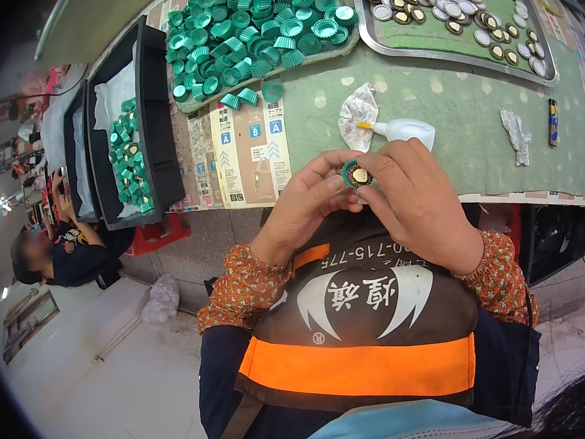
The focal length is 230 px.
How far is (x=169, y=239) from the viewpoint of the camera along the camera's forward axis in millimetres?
1303

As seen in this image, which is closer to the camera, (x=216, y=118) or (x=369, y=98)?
(x=369, y=98)

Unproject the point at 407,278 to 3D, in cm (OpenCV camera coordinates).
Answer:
(12.3, 6.4, 21.4)

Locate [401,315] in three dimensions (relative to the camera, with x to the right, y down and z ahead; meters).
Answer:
(0.111, 0.101, 0.200)

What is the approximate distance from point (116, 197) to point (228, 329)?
1.603ft

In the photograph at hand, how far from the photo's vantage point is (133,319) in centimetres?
144.6

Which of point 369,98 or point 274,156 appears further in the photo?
point 274,156

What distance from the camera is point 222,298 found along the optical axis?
34.9 cm

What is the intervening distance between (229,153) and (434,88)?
0.335 metres

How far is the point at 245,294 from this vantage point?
32.7 cm

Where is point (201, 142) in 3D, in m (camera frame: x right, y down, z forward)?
(-0.171, -0.141, 0.377)

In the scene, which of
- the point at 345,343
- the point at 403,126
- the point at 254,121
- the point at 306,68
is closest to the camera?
the point at 345,343

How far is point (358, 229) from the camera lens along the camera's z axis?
348mm

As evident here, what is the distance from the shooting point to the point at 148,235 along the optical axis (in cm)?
165.3

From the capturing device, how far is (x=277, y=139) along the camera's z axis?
12.84 inches

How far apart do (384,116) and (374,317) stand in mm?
253

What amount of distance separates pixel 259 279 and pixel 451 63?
41.8 cm

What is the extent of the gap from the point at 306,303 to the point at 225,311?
16.5 cm

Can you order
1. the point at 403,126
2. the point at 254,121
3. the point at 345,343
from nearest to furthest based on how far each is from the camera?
the point at 345,343, the point at 403,126, the point at 254,121

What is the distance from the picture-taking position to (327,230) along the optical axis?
398 mm

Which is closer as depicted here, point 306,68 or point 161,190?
point 306,68

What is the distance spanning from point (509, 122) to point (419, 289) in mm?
275

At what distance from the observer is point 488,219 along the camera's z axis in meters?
0.849
